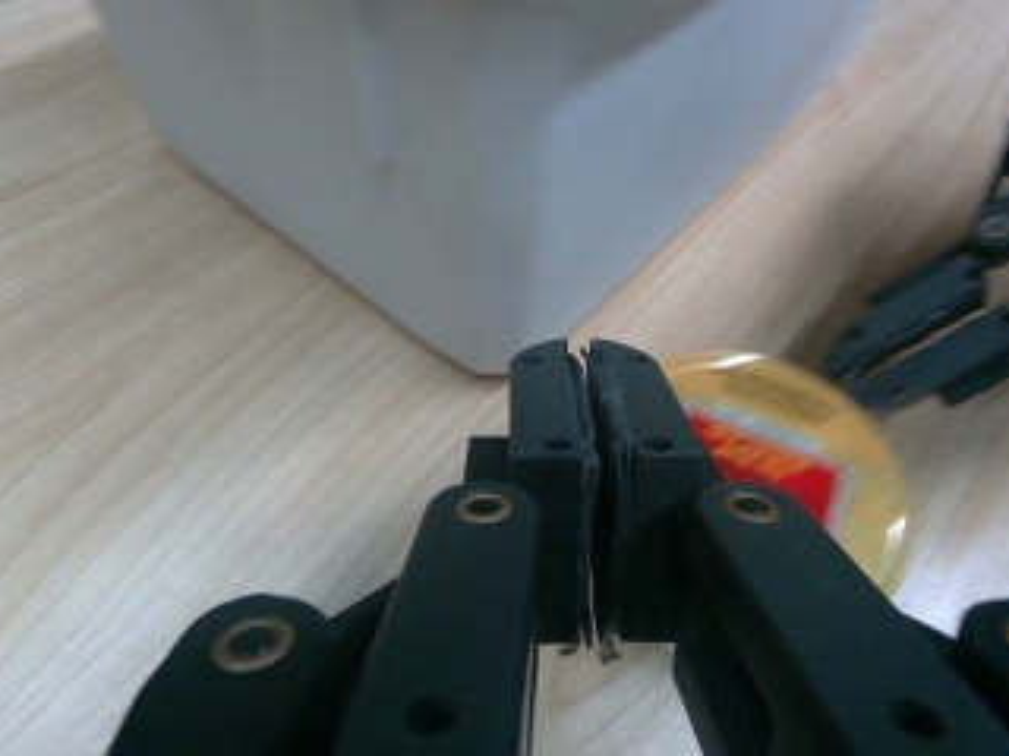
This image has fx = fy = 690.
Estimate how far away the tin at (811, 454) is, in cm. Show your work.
True size: about 5.4 cm
Edge pixels: (677, 360), (904, 520)
Size in the image = sqrt((904 - 677)^2 + (520 - 360)^2) = 278 px
Depth = focal length * true size / size in the image = 690 * 5.4 / 278 = 13.4 cm
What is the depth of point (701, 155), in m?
0.187
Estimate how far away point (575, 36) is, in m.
0.102
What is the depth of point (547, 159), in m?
0.118
